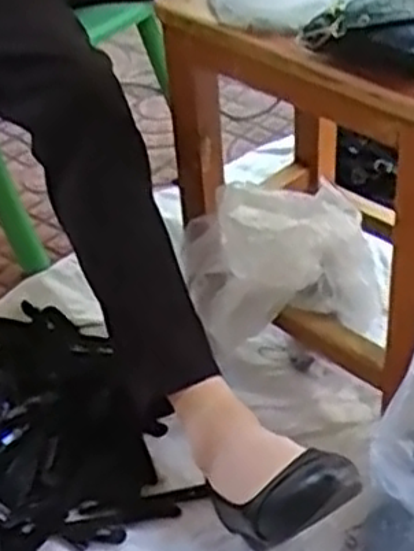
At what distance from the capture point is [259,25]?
0.737 metres

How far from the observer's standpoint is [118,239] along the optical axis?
875 millimetres

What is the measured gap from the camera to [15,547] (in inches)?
31.80

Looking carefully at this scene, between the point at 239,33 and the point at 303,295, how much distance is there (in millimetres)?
253

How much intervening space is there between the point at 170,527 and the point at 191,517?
0.022 meters

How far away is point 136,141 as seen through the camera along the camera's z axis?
2.768ft

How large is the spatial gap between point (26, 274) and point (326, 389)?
411mm

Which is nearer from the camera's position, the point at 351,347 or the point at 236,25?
the point at 236,25

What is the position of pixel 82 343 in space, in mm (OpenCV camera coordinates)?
(-134, 74, 963)

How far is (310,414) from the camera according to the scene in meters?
0.900

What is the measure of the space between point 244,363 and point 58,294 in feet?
0.791

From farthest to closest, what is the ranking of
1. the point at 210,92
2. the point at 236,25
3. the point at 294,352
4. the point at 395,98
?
the point at 294,352
the point at 210,92
the point at 236,25
the point at 395,98

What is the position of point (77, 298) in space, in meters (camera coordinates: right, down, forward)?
(-0.152, 0.027, 1.054)

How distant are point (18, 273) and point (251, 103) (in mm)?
474

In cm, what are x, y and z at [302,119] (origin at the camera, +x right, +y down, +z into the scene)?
(10.7, -17.4, 100.3)

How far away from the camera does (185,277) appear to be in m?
0.871

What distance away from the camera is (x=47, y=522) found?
82.8 centimetres

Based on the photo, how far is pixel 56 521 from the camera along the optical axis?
829 millimetres

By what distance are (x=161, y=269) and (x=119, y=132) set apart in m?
0.140

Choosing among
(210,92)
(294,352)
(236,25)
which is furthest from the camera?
(294,352)

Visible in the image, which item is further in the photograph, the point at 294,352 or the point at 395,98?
the point at 294,352

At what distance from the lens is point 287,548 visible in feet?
2.609
